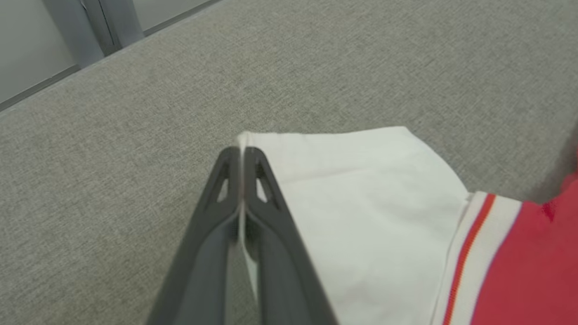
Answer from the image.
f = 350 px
How far from pixel (209, 54) is pixel (571, 42), in inches?

The distance is about 10.5 inches.

How far from pixel (407, 321) is pixel (574, 261), in inches?

The distance is about 3.7 inches.

How far from pixel (41, 175) is pixel (527, 124), in inches?

The distance is about 10.9 inches.

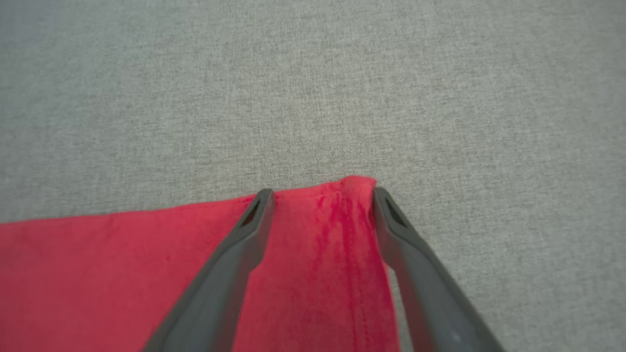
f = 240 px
How far from pixel (329, 177) is pixel (222, 47), in inches?

The distance is about 3.7 inches.

How far from pixel (371, 178) is pixel (199, 91), in inches?

The distance is about 3.9 inches.

How far from pixel (425, 201) is pixel (114, 219), in inches?

The distance is about 5.7 inches.

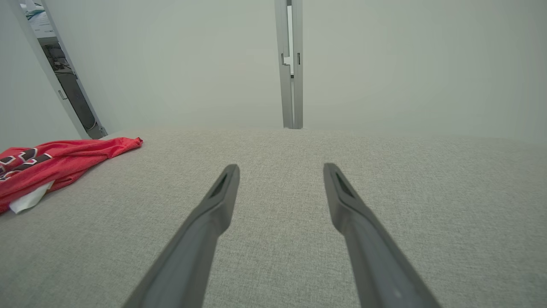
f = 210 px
How far from pixel (474, 146) is pixel (341, 217), in inches?

The distance is about 17.5 inches.

How far from pixel (448, 297) is pixel (498, 143), in inches?

The distance is about 14.9 inches.

How far from pixel (335, 158) is pixel (294, 210), in inches?

The distance is about 5.4 inches.

